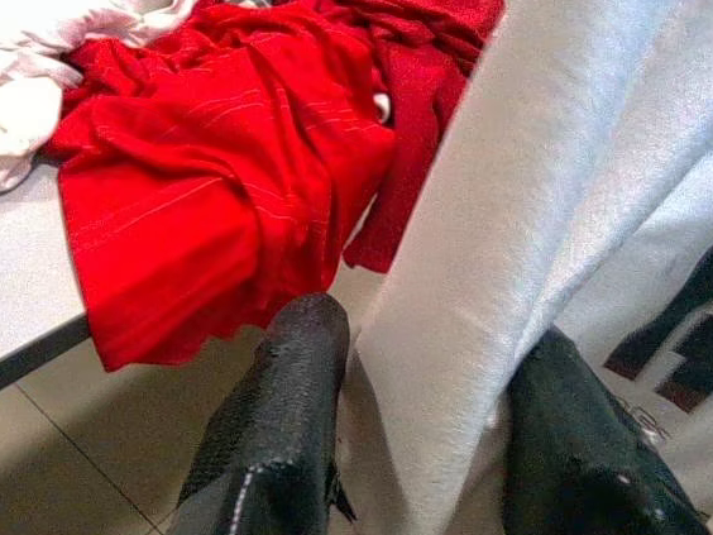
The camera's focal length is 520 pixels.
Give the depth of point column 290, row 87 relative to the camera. 38.3 cm.
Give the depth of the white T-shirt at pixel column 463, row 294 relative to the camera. 6.5 cm.
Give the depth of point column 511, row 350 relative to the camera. 6.4 cm.
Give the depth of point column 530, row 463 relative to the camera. 6.3 cm.
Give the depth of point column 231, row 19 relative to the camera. 45.6 cm.
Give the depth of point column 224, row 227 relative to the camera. 31.0 cm.
